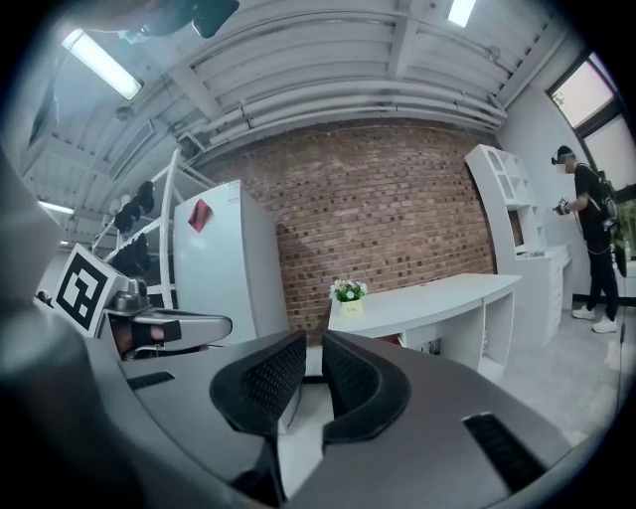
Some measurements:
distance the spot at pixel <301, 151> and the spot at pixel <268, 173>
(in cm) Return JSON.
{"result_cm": 38.7}

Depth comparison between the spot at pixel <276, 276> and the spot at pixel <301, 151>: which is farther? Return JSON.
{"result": "spot at pixel <301, 151>"}

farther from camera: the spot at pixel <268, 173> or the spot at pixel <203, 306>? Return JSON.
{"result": "spot at pixel <268, 173>"}

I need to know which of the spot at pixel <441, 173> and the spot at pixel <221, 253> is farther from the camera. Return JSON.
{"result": "spot at pixel <441, 173>"}

